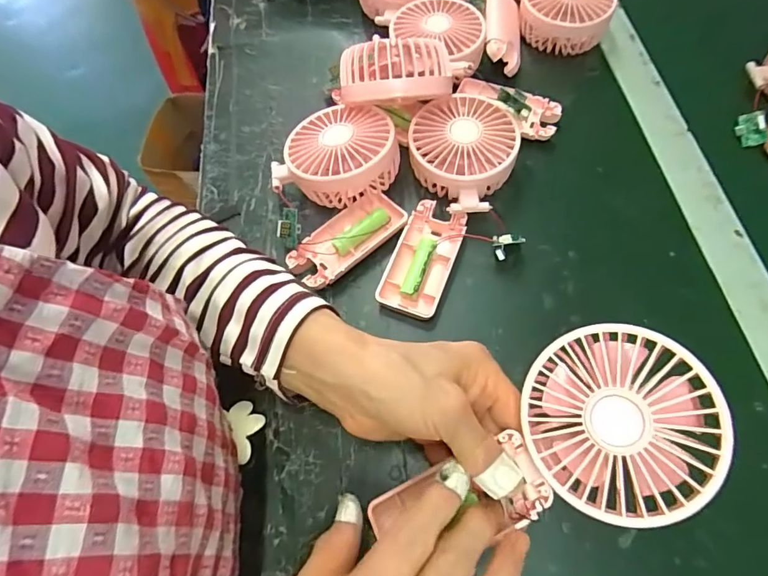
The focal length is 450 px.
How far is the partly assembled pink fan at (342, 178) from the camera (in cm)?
35.6
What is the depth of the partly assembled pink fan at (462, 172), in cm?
36.0
